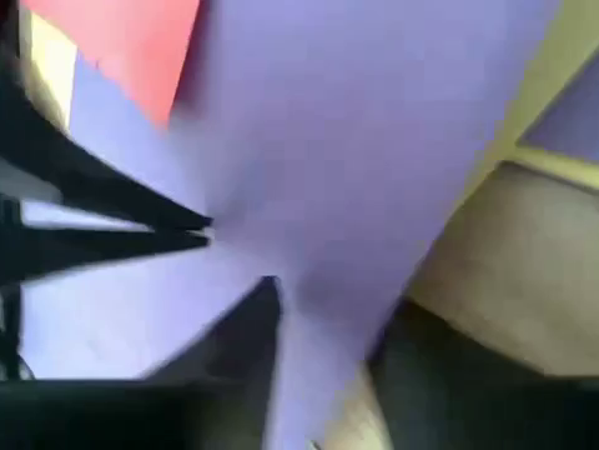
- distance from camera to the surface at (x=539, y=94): 7 centimetres
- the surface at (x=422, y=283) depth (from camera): 9 centimetres
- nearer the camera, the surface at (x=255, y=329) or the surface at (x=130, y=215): The surface at (x=255, y=329)
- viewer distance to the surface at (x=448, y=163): 8 centimetres
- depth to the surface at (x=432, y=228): 8 centimetres
